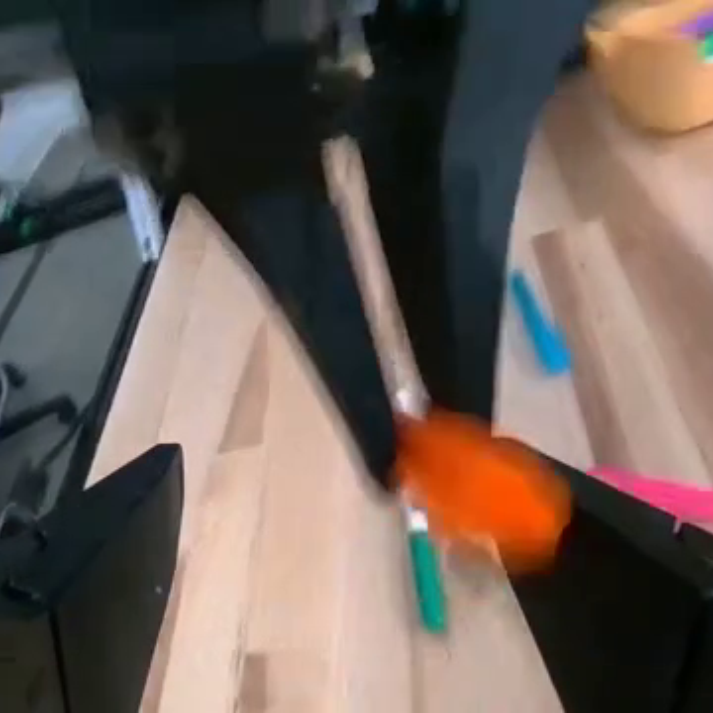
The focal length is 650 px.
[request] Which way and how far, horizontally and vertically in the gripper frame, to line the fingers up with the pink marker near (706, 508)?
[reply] 16.7 cm right, then 9.8 cm down
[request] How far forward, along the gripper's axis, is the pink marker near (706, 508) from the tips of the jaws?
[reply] 13.4 cm
